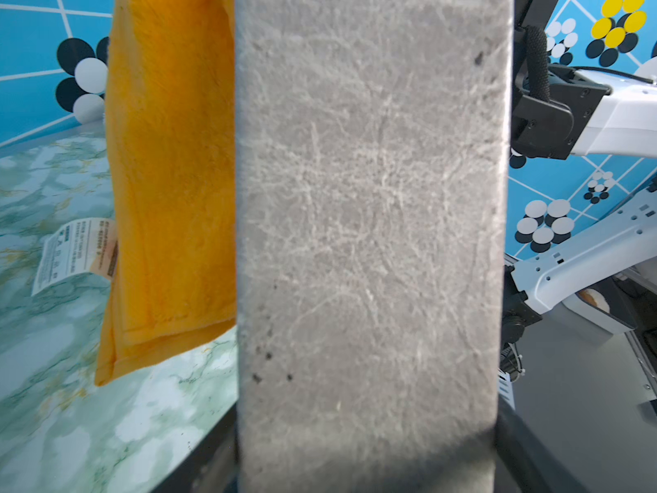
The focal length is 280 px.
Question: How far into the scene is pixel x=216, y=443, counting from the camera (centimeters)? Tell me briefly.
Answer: From where the picture was taken, pixel x=216, y=443 is about 8 cm away.

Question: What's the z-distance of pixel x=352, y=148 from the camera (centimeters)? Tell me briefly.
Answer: Pixel x=352, y=148 is at a depth of 6 cm.

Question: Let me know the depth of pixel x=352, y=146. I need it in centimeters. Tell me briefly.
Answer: The estimated depth of pixel x=352, y=146 from the camera is 6 cm.

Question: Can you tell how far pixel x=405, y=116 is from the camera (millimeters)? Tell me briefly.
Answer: Pixel x=405, y=116 appears at a camera distance of 57 mm.

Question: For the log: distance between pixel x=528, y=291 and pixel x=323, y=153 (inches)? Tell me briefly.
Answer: Measured in 3D, the distance from pixel x=528, y=291 to pixel x=323, y=153 is 16 in.

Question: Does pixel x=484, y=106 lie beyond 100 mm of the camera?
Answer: Nope

